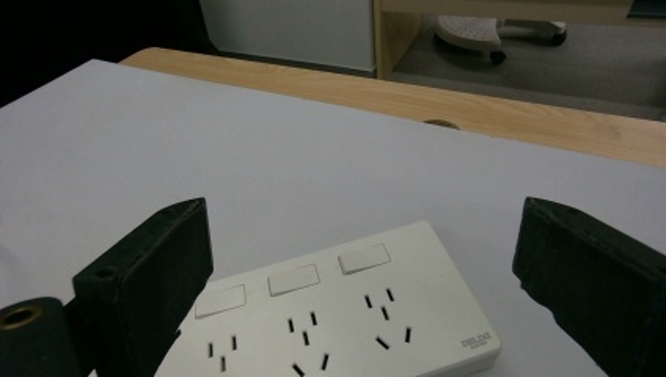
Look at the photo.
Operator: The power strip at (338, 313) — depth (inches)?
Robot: Looks like 7.3 in.
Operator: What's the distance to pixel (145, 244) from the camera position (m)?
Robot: Maybe 0.069 m.
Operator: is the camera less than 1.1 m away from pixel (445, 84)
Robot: No
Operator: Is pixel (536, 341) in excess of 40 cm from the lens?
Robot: No
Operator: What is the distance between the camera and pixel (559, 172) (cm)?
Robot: Maybe 26.8 cm.
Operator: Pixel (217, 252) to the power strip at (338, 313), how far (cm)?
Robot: 11.3 cm
